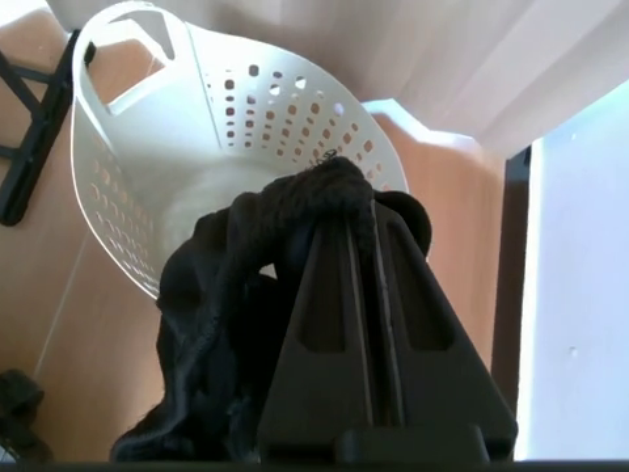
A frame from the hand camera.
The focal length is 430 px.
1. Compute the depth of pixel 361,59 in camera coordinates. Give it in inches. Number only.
33.3
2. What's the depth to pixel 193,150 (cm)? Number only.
79.3
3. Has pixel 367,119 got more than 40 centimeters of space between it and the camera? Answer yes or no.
yes
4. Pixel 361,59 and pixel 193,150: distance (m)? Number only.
0.376
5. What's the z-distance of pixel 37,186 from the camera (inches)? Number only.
31.5
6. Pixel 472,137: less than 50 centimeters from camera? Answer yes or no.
no
